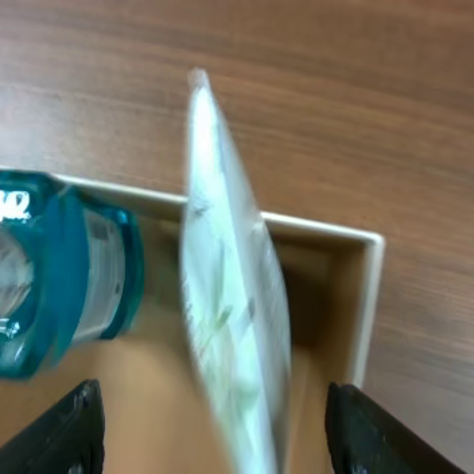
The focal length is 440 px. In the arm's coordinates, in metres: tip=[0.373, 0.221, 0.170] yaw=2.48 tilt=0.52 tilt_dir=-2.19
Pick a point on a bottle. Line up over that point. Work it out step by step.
Bottle: pixel (19, 274)
Going straight down, the gripper lands at: (233, 321)
Error right in the picture ≈ -0.064 m
Error up in the picture ≈ 0.028 m
Picture right, in the arm's axes = (cos(yaw), sin(yaw)) = (cos(2.48), sin(2.48)) = (-0.789, 0.614)
Picture up, in the arm's axes = (-sin(yaw), cos(yaw)) = (-0.614, -0.789)
Move = error right × picture right + error up × picture up = -0.064 × (-0.789, 0.614) + 0.028 × (-0.614, -0.789) = (0.033, -0.061) m
Target = tip + move = (0.373, 0.221) + (0.033, -0.061) = (0.406, 0.160) m
Distance to move = √(0.033² + (-0.061)²) = 0.069 m
Lined up already (within 0.02 m)? 0.069 ≥ 0.02, so no
